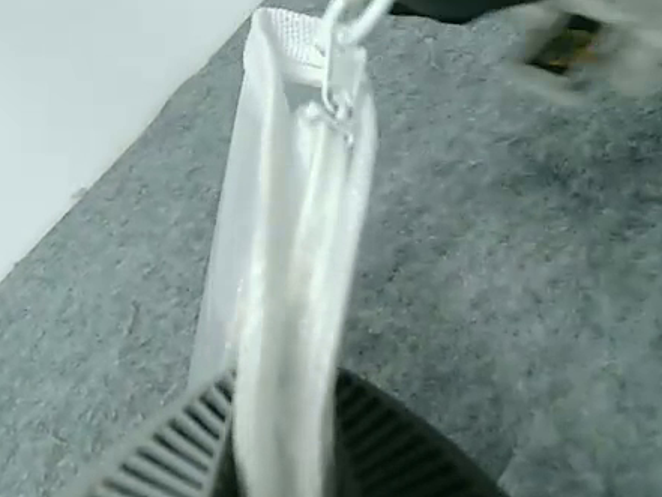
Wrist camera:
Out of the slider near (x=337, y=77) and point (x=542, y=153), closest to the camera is the slider near (x=337, y=77).
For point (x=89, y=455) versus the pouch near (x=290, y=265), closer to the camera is the pouch near (x=290, y=265).
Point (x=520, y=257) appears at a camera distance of 10.8 in.
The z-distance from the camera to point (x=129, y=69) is 20.9 in.
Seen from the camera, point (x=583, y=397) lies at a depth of 9.2 in.
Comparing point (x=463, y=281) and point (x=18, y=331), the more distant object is point (x=18, y=331).
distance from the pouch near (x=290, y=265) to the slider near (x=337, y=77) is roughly 1.7 in
